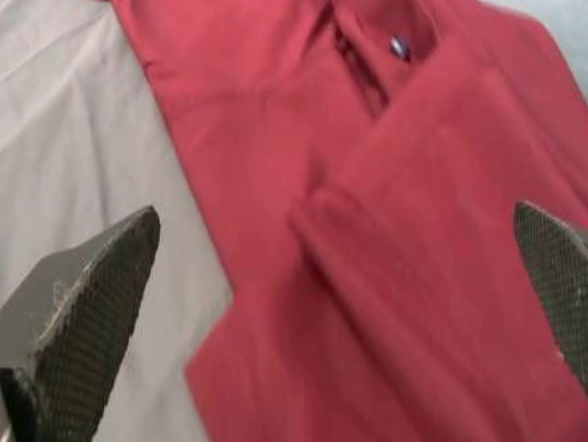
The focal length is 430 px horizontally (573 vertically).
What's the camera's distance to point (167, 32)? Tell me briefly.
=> 36.0 centimetres from the camera.
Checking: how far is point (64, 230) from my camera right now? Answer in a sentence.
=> I'd say 29.3 centimetres.
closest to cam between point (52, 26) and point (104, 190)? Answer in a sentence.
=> Pretty sure it's point (104, 190).
